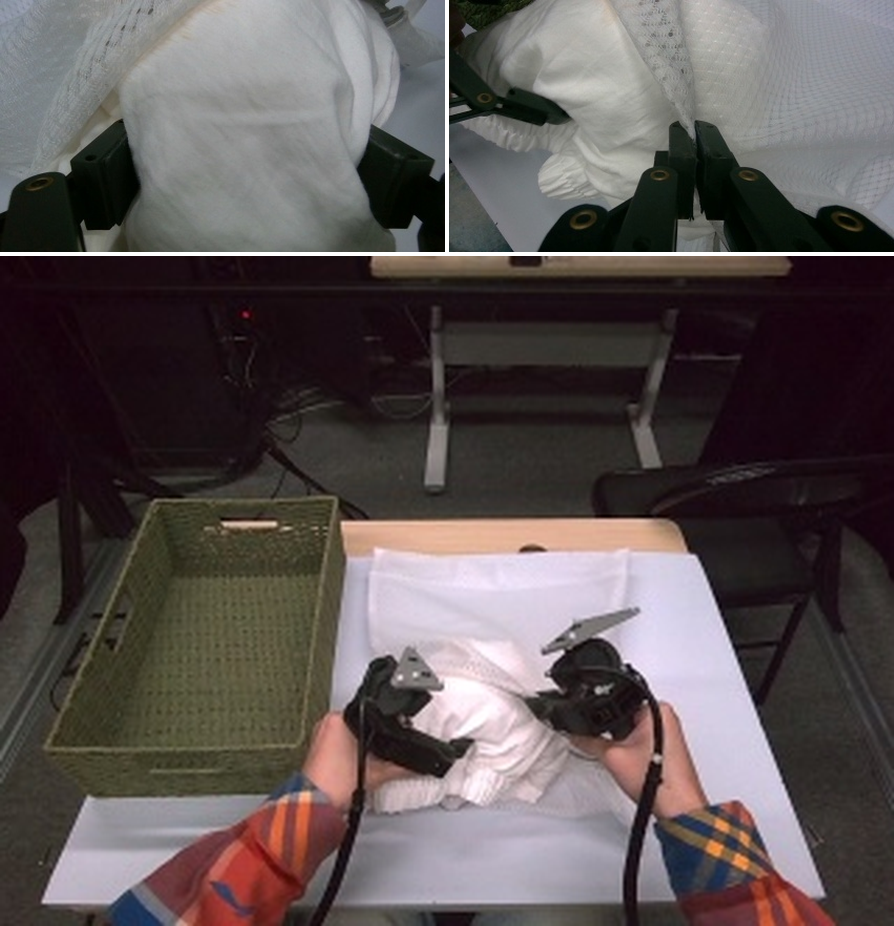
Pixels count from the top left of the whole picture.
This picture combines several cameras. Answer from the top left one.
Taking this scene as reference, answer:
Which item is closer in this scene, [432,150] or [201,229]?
[201,229]

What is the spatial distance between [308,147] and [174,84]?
4.6cm

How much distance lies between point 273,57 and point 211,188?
0.045 m

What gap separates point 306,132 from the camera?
6.6 centimetres

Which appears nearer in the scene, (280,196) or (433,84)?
(280,196)

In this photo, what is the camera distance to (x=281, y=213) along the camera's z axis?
0.067 meters

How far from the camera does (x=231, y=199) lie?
0.068 m

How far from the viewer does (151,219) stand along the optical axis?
2.76 inches

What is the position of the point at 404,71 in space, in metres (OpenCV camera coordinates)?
(0.185, -0.055, 0.230)

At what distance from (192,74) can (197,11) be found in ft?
0.066

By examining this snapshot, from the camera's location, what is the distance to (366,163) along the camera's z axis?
77 millimetres

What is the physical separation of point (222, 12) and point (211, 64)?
0.66 inches

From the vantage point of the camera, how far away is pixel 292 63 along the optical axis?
2.84 inches

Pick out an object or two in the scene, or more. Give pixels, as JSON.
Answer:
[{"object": "white cloth", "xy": [247, 130]}]

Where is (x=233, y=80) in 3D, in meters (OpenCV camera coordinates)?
(0.003, -0.014, 0.071)

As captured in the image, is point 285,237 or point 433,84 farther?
point 433,84

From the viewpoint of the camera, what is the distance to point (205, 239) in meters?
0.066

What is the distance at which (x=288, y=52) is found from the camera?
0.238 feet
